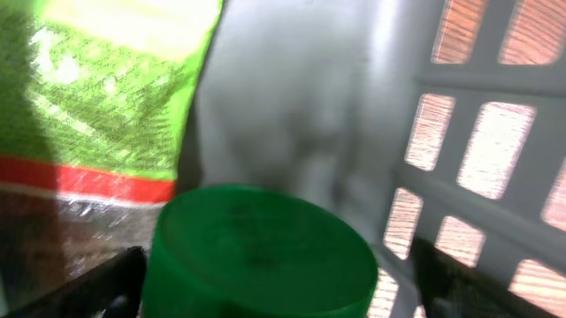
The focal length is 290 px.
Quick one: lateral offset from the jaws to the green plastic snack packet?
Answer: Roughly 5.0 centimetres left.
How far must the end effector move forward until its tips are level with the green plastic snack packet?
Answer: 1.4 centimetres.
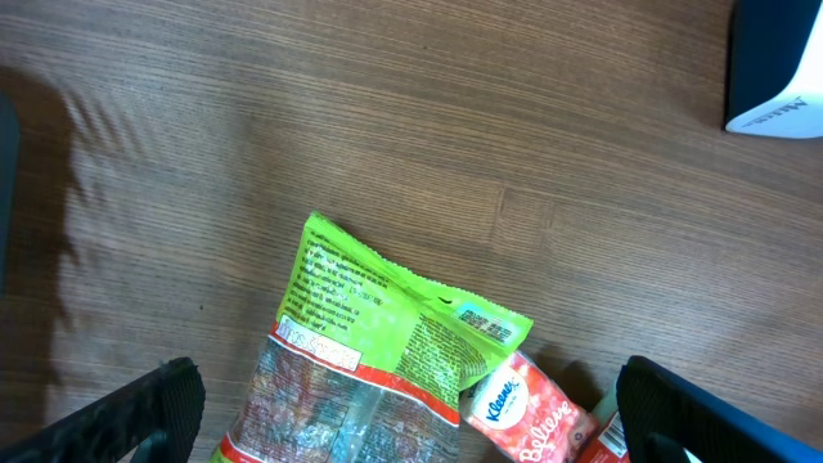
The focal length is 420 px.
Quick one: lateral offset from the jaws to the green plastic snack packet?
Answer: Roughly 1.3 centimetres left.
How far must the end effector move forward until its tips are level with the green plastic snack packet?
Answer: 10.4 centimetres.
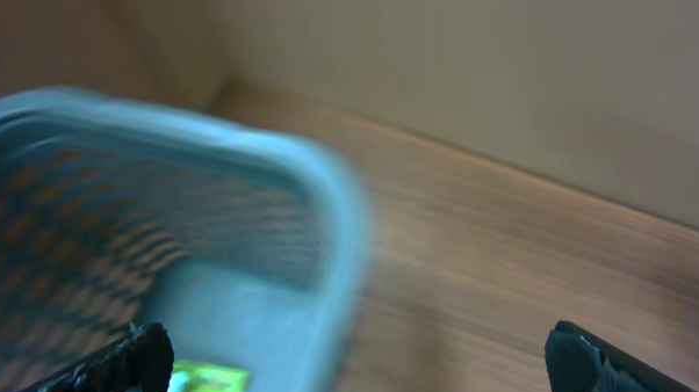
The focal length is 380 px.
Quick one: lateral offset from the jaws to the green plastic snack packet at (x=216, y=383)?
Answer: Roughly 15.2 centimetres left.
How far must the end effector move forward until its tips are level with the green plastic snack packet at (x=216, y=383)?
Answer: 20.4 centimetres.
